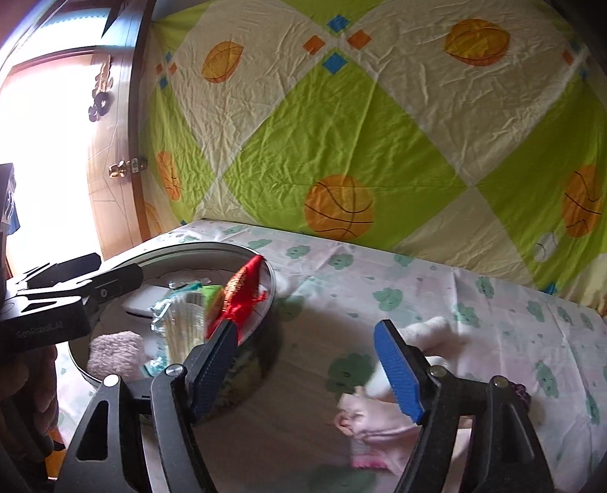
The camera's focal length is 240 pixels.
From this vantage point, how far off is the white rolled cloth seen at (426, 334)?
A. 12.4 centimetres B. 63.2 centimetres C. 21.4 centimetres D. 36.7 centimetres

C

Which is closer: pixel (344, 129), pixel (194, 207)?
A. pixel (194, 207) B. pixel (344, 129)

B

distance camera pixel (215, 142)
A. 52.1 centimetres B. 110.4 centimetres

A

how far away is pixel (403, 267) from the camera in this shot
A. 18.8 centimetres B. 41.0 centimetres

B

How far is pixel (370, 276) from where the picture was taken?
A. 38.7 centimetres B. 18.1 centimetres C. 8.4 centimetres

A

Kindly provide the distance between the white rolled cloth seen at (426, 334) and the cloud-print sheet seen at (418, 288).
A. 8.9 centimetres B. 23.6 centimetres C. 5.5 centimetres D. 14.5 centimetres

D

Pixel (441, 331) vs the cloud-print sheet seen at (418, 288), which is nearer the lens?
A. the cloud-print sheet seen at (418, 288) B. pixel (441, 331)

B

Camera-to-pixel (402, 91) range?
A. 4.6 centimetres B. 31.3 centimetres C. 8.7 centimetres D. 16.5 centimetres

B

